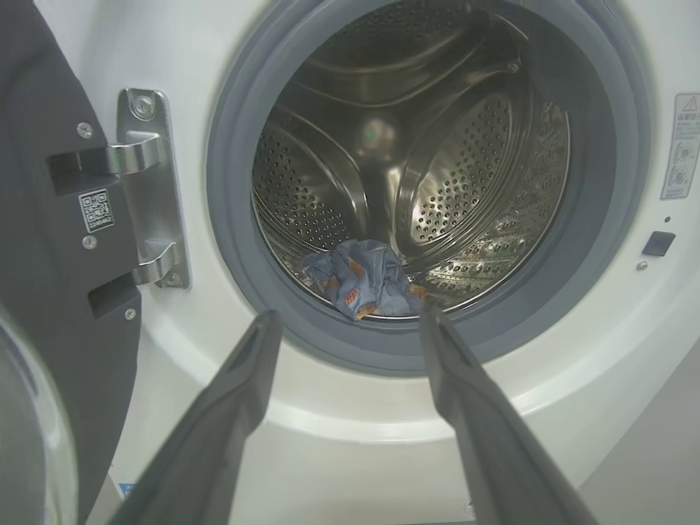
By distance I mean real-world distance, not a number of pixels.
[request] Based on this photo, what's the distance between the point at <651, 278> and the point at <414, 208>? No need to be exact.
[reply] roughly 373 millimetres
[request] Guess how far the point at <415, 165> is from the lens. No need to be exact.
[reply] roughly 589 millimetres
[request] I'd like to know the distance between the point at <327, 60> and the point at <515, 235>. No need to be exact.
[reply] roughly 385 millimetres
[request] Identify the one closer to the camera: the point at <515, 235> or the point at <302, 297>.
[reply] the point at <302, 297>
[request] In this picture, how far from the camera is the point at <626, 300>? No need to be exact.
[reply] roughly 326 millimetres
[request] Between the point at <327, 60> and the point at <414, 208>, which is at greater depth?
[reply] the point at <414, 208>
[request] What's the 3D distance the point at <302, 297> to the point at <415, 165>? No need to be exact.
[reply] roughly 336 millimetres
